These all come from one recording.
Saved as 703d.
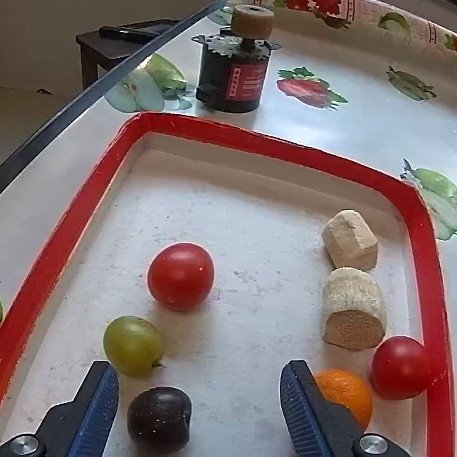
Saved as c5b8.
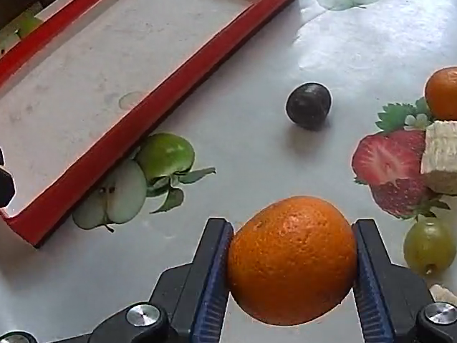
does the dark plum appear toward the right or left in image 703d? left
